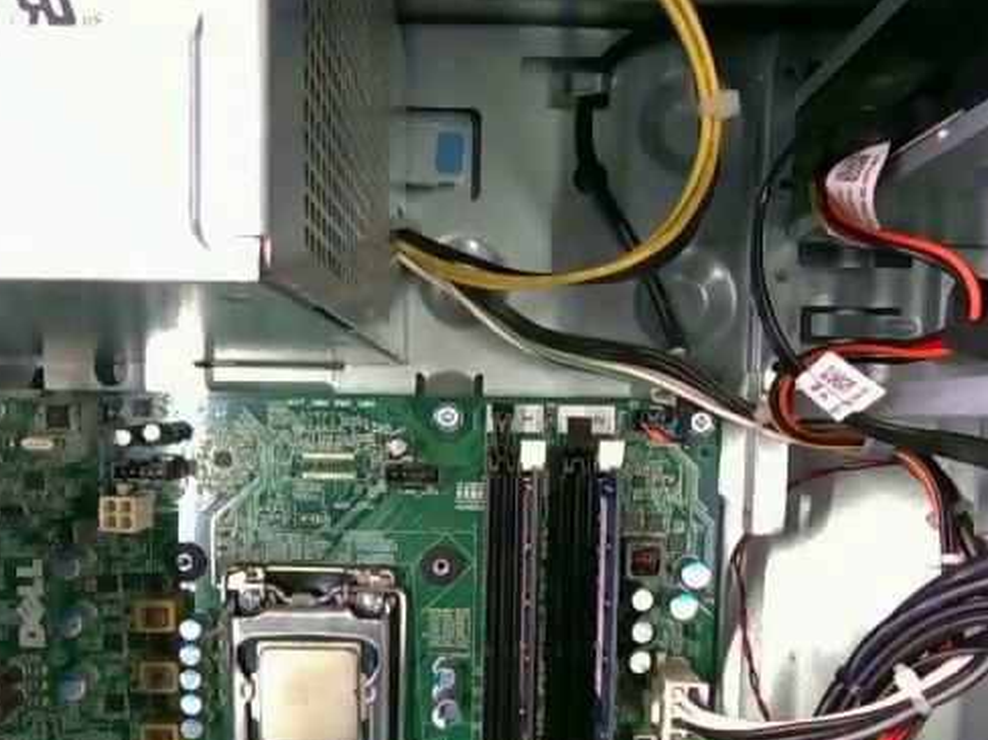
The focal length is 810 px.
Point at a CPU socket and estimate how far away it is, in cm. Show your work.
Pixel: (313, 631)
Endpoints: (233, 682), (395, 687)
Span in pixels = √((395 − 233)² + (687 − 682)²) = 162 px
Physical span ≈ 4.7 cm
Distance = focal length × physical span ÷ span in pixels = 810 × 4.7 ÷ 162 = 23.5 cm
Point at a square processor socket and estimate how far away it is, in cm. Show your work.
Pixel: (309, 682)
Endpoints: (256, 696), (362, 696)
Span in pixels = 362 − 256 = 106 px
Physical span ≈ 3.1 cm
Distance = focal length × physical span ÷ span in pixels = 810 × 3.1 ÷ 106 = 23.7 cm
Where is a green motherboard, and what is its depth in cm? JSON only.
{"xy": [69, 595], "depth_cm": 23.8}
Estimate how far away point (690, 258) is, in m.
0.241
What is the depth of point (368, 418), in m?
0.234
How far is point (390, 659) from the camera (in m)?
0.238
